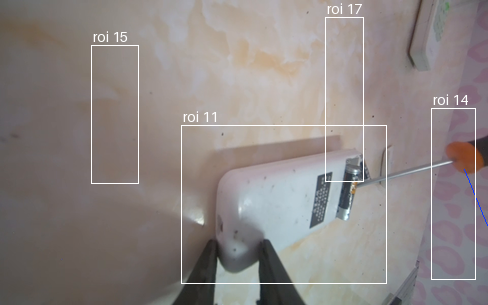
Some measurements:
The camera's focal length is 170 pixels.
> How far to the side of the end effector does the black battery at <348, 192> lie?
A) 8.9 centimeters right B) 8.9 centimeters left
A) 8.9 centimeters right
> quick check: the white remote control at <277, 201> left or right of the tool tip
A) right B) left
A) right
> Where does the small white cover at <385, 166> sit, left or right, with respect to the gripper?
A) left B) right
B) right
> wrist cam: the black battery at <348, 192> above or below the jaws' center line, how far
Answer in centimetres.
0.1 centimeters up.
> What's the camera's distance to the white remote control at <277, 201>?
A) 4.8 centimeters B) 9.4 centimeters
B) 9.4 centimeters
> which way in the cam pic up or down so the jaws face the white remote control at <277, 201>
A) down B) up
B) up
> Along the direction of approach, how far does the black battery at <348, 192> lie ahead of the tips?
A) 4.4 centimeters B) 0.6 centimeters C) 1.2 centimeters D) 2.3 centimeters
A) 4.4 centimeters
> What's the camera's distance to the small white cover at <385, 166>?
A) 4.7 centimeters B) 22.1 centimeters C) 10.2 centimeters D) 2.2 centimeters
B) 22.1 centimeters
